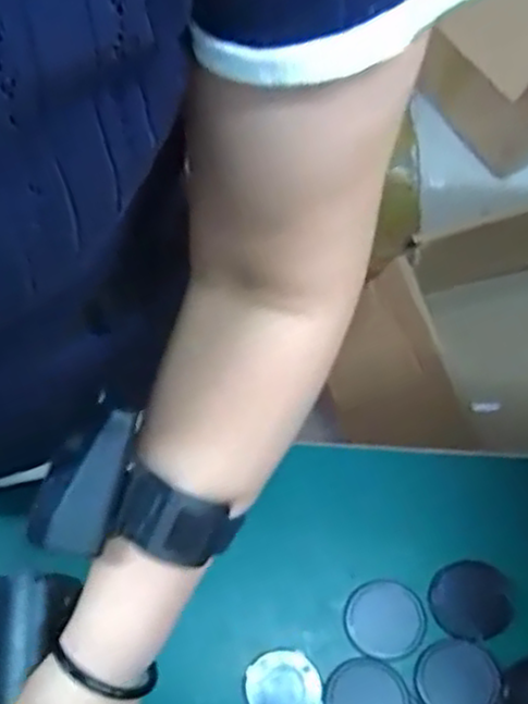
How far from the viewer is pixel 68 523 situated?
33.1 cm

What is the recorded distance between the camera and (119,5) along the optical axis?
190 millimetres

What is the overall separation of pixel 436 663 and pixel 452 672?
0.01m

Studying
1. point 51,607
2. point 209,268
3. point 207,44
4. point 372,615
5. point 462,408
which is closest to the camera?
point 207,44

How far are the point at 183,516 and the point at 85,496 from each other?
45mm

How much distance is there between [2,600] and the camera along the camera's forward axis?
446mm

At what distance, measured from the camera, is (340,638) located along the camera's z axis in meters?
0.49

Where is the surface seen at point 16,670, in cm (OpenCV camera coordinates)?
(-14.7, 18.9, 42.5)

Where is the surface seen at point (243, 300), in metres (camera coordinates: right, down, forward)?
(-0.010, -0.020, 0.339)

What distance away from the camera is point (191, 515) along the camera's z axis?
1.127 ft

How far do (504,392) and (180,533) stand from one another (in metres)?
0.92

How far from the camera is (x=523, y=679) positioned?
1.587 feet

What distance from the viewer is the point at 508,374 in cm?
118.6

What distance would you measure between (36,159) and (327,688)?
0.39 metres

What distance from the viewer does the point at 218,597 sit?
49.1 centimetres

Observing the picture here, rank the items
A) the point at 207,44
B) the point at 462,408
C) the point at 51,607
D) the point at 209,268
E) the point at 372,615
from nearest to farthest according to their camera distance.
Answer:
the point at 207,44, the point at 209,268, the point at 51,607, the point at 372,615, the point at 462,408

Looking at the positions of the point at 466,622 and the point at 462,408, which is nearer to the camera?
the point at 466,622

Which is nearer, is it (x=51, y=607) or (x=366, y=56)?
(x=366, y=56)

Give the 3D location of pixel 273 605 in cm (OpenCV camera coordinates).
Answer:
(0.7, 16.7, 49.0)

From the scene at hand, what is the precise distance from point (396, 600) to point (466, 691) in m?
0.07

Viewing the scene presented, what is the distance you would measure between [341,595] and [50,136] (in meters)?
0.38

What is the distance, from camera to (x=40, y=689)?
0.36 meters

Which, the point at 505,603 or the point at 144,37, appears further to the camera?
the point at 505,603
